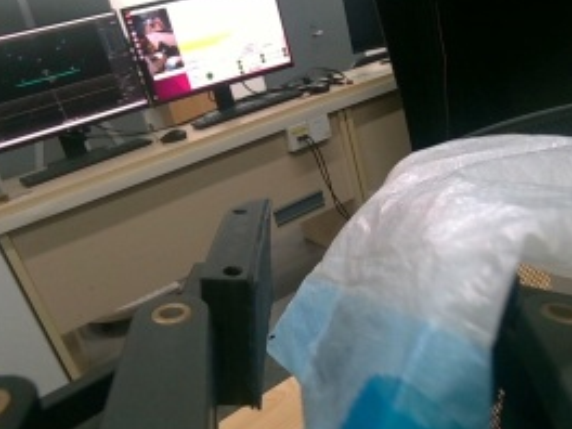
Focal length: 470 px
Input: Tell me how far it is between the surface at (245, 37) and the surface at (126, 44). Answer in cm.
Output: approx. 44.4 cm
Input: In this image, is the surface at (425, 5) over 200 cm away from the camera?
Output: nope
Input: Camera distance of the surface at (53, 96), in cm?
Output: approx. 159.9 cm
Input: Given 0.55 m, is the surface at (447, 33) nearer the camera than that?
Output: nope
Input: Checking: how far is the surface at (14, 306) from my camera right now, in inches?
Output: approx. 50.9 in
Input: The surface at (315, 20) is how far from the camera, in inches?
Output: approx. 170.1 in
